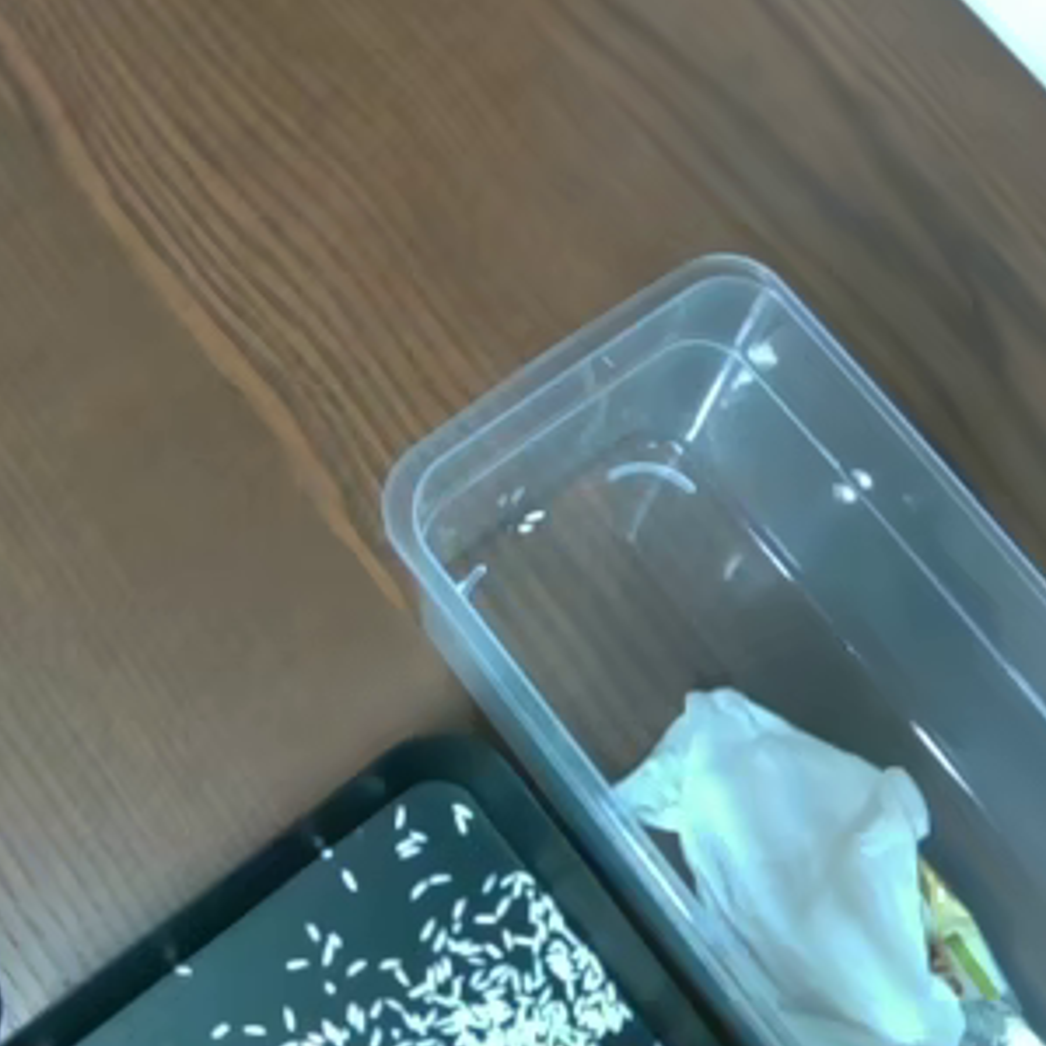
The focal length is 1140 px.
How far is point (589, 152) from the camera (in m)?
0.45
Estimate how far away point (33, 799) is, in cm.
34.8
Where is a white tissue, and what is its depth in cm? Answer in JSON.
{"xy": [799, 823], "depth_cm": 35.7}
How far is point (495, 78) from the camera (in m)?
0.45
